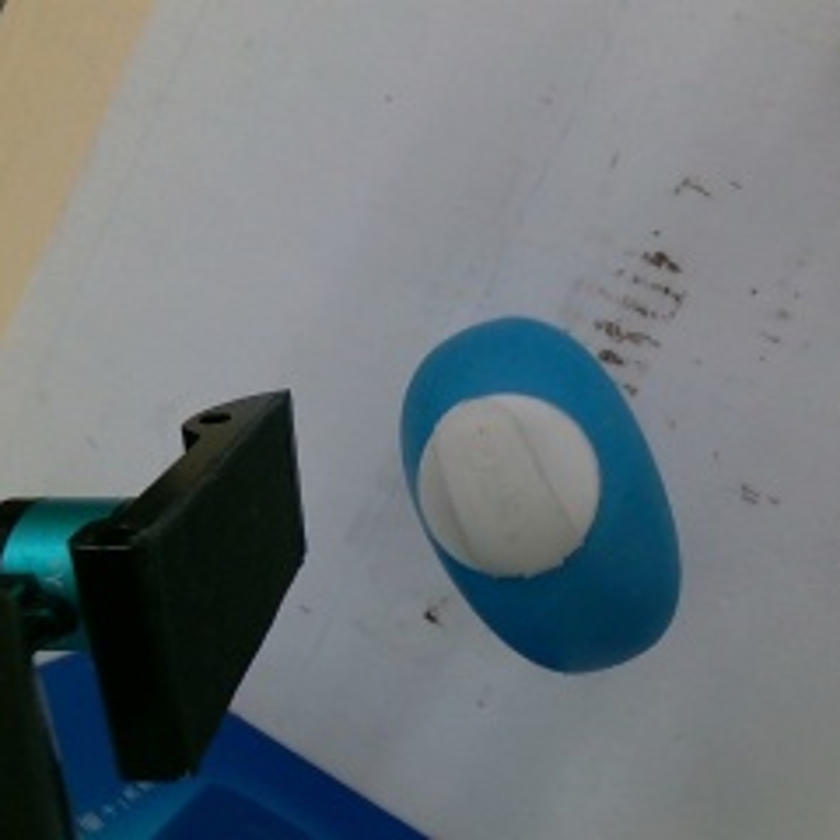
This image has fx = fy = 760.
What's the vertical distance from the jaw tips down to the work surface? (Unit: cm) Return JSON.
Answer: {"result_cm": 21.1}
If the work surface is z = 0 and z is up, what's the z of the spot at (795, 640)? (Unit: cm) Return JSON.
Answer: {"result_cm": 0.0}
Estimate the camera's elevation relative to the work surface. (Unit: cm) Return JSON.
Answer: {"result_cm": 32.5}
